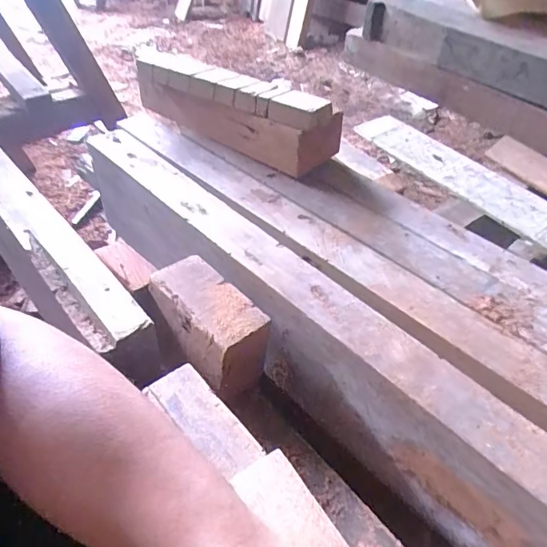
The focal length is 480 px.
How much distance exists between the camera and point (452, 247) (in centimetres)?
50.6

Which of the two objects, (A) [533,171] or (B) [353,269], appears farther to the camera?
(A) [533,171]

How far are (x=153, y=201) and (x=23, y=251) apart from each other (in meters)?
0.151

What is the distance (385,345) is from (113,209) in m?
0.437

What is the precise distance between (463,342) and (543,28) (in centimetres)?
102.9

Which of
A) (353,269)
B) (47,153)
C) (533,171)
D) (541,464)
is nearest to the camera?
(541,464)

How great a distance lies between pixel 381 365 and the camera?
1.266 feet

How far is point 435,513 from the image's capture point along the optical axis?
0.420 m

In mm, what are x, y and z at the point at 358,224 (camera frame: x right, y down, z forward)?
(94, -54, 527)

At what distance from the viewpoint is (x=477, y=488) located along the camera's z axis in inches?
14.14

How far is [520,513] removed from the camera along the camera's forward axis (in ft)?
1.102

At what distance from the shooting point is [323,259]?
477mm

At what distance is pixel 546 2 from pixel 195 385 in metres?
1.178

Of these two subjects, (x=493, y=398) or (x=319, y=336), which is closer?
(x=493, y=398)

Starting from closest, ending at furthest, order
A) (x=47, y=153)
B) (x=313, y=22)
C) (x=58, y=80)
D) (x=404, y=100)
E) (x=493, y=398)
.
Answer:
1. (x=493, y=398)
2. (x=47, y=153)
3. (x=404, y=100)
4. (x=58, y=80)
5. (x=313, y=22)

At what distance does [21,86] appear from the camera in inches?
41.91

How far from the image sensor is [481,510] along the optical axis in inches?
14.58

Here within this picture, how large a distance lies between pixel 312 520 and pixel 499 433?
0.521 feet

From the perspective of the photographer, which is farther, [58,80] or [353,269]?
[58,80]

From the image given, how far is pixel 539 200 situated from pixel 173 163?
645 mm

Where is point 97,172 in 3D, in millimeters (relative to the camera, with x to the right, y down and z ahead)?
(-232, -134, 633)

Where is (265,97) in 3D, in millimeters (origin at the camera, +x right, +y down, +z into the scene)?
(-9, -203, 554)

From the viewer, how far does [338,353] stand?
41.3cm
